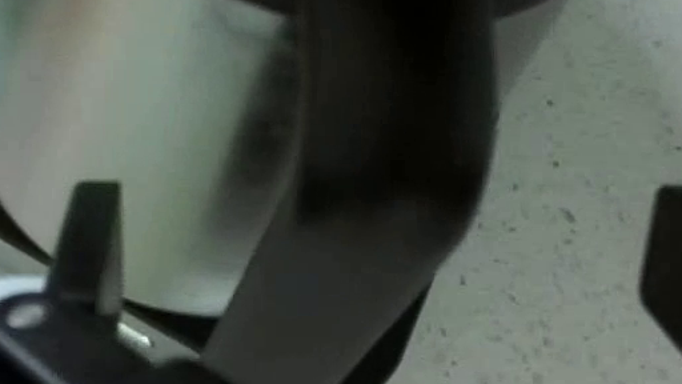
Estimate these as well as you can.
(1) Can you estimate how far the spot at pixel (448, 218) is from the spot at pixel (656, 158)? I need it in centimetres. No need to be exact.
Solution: 29
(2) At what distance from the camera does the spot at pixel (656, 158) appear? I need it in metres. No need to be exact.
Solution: 0.41
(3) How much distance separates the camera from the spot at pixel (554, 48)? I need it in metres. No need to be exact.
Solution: 0.42
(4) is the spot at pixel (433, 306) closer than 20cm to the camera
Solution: No.
